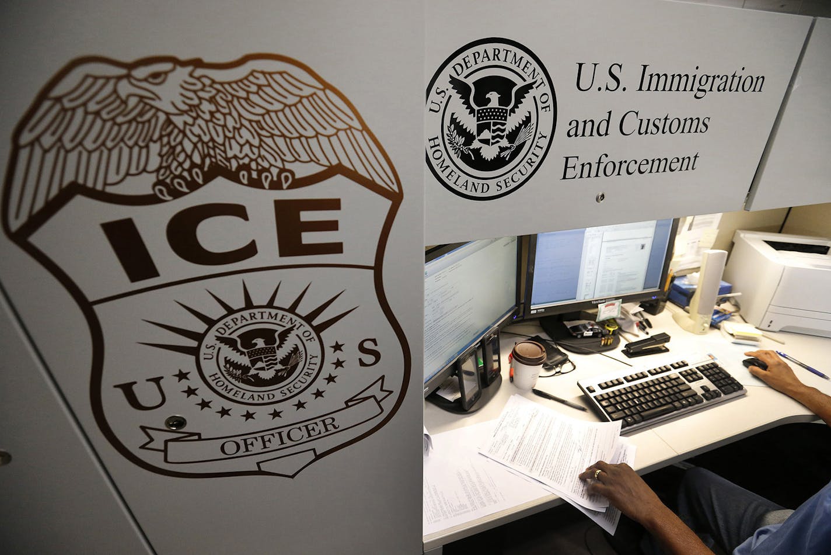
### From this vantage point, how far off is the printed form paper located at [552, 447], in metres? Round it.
0.89m

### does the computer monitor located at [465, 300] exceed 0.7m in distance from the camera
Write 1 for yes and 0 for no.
1

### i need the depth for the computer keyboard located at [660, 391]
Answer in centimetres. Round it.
99cm

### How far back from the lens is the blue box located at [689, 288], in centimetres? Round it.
127cm

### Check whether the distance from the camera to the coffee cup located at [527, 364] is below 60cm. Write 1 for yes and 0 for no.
0

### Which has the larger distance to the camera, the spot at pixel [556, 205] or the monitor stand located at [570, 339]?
the monitor stand located at [570, 339]

